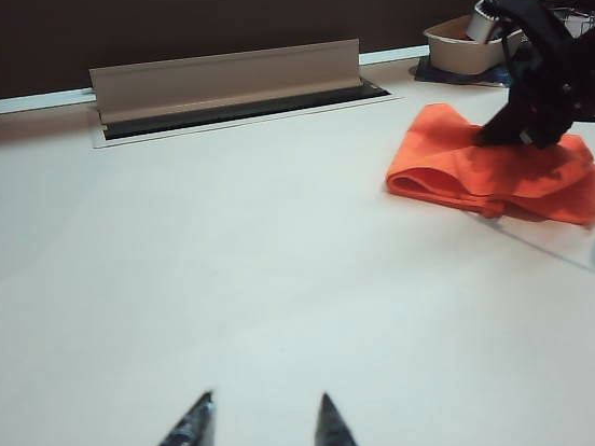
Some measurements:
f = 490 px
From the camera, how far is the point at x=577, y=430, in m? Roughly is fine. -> 0.25 metres
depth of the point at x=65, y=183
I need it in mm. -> 477 millimetres
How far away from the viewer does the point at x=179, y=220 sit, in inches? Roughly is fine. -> 17 inches
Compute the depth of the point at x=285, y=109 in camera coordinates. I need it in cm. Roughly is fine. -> 63 centimetres
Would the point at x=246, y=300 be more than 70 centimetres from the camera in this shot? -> nope
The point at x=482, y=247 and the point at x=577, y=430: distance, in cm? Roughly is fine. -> 16 centimetres
